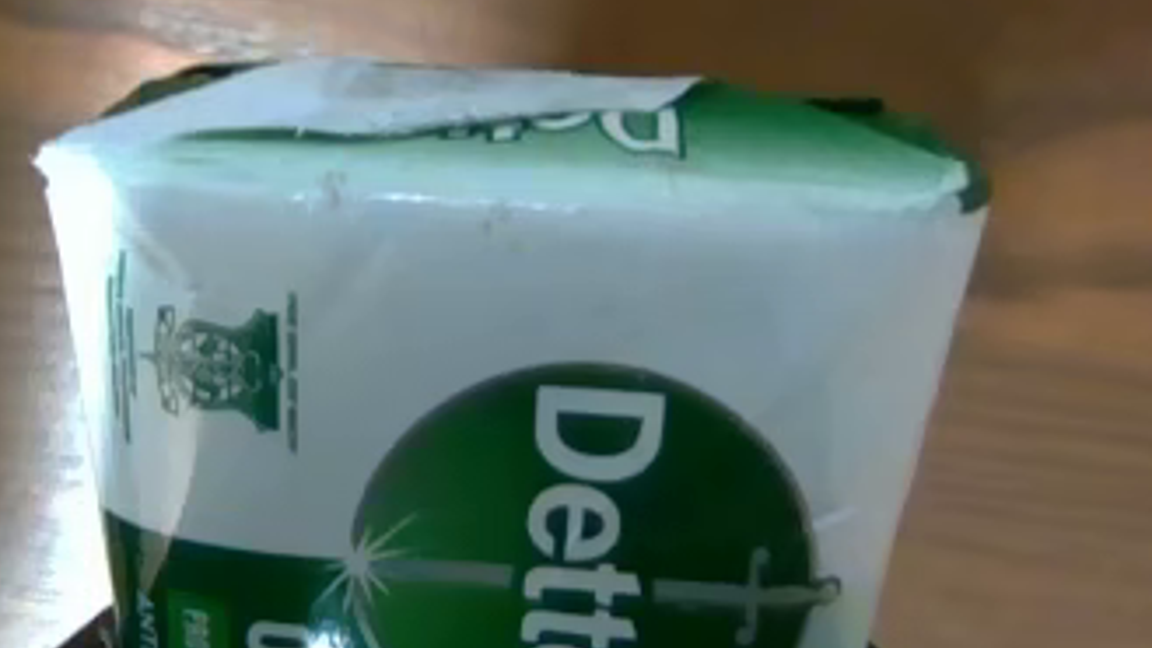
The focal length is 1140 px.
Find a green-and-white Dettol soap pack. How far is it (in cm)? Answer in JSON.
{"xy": [512, 316], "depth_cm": 6.2}
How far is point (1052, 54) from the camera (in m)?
0.149
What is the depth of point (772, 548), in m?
0.066
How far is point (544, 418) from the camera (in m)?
0.064
